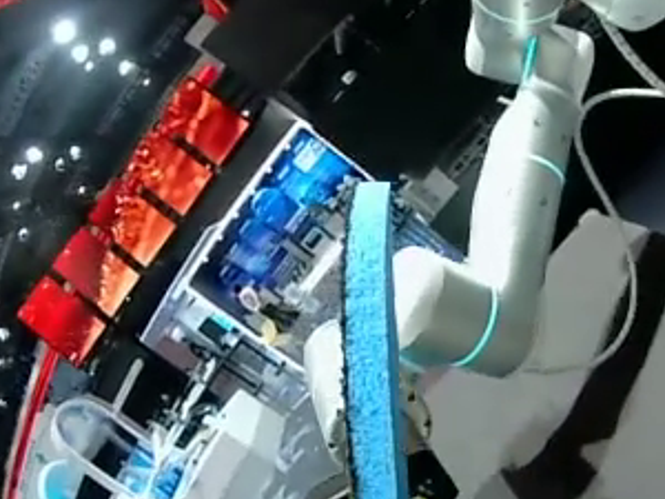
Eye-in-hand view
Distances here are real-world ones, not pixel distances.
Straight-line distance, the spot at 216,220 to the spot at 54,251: 8ft.
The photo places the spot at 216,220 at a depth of 20ft.
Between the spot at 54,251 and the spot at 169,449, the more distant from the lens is the spot at 54,251.
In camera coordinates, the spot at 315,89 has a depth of 7ft.
